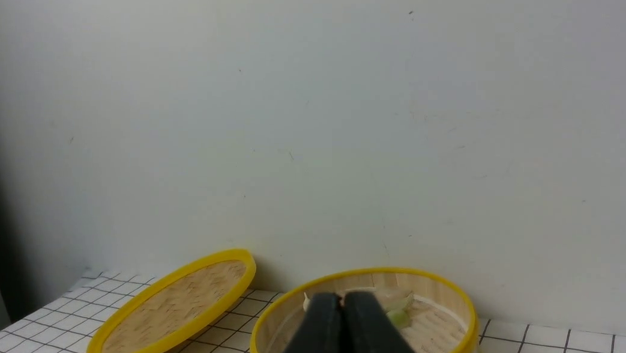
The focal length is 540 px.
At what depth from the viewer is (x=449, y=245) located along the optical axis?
70.2 cm

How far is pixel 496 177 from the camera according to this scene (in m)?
0.64

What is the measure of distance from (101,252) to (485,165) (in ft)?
2.56

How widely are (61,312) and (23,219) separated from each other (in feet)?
1.11

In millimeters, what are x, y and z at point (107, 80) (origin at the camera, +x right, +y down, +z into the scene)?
(-341, -158, 919)

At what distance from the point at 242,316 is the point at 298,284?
0.10 metres

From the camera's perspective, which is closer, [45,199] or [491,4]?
[491,4]

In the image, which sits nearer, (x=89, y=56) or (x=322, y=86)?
(x=322, y=86)

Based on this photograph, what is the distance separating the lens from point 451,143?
0.66m

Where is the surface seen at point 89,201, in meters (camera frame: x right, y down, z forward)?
(-0.427, 0.047, 1.052)

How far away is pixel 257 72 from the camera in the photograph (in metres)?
0.76

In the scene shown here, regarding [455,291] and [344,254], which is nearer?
[455,291]

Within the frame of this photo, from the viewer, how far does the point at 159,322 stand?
83.3 cm

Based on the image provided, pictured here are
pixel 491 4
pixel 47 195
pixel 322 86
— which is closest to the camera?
pixel 491 4

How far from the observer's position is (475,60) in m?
0.61

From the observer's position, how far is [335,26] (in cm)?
68.4

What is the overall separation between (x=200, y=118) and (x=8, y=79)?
0.46 metres

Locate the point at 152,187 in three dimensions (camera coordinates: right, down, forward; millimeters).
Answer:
(-278, 20, 951)

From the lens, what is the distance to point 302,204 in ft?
2.63

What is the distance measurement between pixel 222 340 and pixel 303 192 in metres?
0.24

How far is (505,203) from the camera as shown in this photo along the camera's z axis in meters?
0.65

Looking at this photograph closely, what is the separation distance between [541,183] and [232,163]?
447mm

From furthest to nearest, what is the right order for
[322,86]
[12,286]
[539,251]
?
[12,286]
[322,86]
[539,251]
